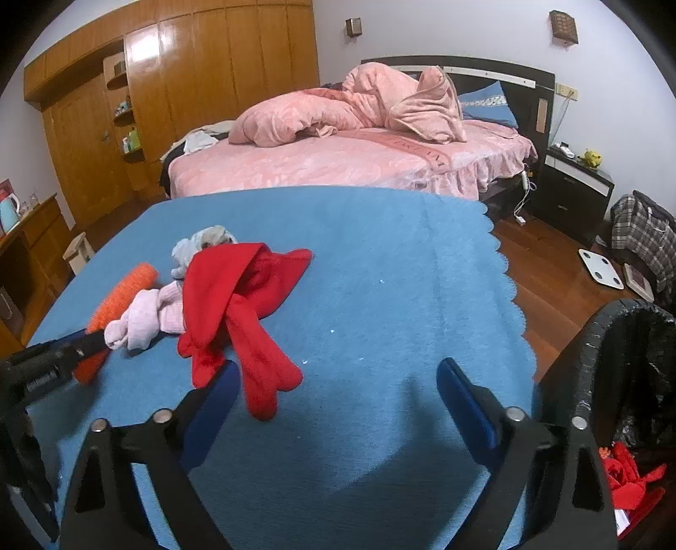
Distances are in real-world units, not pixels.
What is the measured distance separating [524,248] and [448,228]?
3.758 ft

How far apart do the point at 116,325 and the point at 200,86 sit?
311.5 cm

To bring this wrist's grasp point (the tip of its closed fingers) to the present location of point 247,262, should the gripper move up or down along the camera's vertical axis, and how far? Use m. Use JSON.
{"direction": "up", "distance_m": 0.052}

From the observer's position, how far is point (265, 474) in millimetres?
103

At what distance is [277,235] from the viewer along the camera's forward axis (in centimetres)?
26.2

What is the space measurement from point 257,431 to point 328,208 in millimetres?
247

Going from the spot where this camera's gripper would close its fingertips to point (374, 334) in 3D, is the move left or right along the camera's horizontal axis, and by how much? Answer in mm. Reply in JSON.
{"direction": "right", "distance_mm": 22}

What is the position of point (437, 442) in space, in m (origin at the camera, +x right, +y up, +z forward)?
(0.051, -0.079, 0.110)

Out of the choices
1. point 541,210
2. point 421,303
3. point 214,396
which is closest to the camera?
point 214,396

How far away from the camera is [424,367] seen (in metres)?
0.144

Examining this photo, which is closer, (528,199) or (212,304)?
(212,304)

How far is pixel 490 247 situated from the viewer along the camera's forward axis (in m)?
0.236

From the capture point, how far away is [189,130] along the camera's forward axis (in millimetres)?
2116

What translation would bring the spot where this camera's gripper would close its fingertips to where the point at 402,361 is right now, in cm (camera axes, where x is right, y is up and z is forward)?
(3.7, -0.7, 1.9)

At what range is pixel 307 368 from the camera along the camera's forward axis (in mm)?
150

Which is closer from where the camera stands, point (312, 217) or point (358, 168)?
point (312, 217)

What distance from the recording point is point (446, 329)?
0.534 ft

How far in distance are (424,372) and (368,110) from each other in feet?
3.809

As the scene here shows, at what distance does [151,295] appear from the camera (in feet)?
0.507

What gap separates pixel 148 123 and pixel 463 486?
10.559 feet

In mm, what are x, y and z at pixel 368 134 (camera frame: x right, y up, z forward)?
(114, 590, 868)

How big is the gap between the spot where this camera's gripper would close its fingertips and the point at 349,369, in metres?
0.022

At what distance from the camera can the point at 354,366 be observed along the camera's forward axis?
14.9 centimetres

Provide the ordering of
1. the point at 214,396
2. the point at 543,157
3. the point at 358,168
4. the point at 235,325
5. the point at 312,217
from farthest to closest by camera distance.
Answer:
1. the point at 543,157
2. the point at 358,168
3. the point at 312,217
4. the point at 235,325
5. the point at 214,396

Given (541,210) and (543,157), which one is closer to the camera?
(543,157)

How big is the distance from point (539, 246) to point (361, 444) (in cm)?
143.8

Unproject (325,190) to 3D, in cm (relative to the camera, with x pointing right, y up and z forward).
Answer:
(-1.8, 13.3, 33.5)
